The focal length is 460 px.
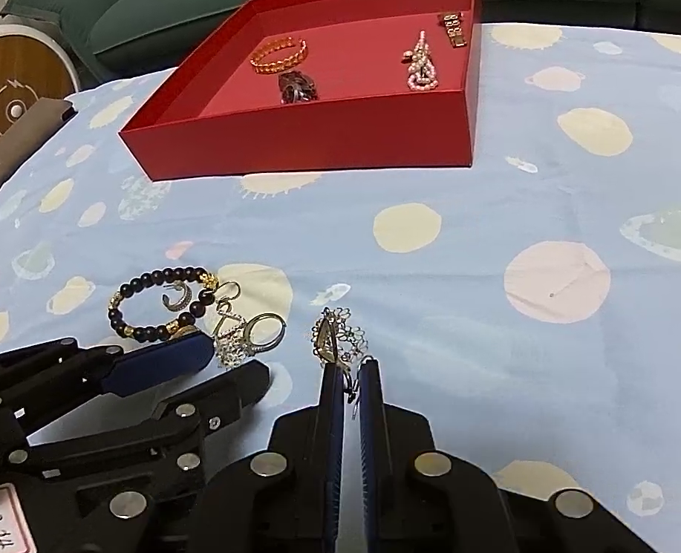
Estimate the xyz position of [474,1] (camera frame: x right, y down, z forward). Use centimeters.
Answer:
(9.4, -19.4, 27.2)

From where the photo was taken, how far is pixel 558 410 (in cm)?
15.2

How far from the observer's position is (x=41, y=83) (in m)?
1.01

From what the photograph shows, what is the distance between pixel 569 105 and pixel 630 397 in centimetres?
19.2

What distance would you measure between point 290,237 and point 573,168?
0.16 metres

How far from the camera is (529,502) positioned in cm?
7.3

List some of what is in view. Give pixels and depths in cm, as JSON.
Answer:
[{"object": "triangular silver earring", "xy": [336, 335], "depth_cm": 14.8}]

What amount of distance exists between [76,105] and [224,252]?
1.558 feet

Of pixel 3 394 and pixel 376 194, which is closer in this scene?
pixel 3 394

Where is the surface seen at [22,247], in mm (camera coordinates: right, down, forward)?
(-290, -23, 343)

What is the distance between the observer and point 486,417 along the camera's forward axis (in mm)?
160

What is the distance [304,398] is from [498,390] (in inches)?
3.10

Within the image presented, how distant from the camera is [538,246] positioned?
19.7 cm

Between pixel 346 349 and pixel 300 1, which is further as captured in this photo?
pixel 300 1

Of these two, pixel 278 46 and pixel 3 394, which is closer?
pixel 3 394

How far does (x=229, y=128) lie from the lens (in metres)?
0.26

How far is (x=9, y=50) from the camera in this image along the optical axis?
2.904 ft

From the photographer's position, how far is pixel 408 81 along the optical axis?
30.7cm
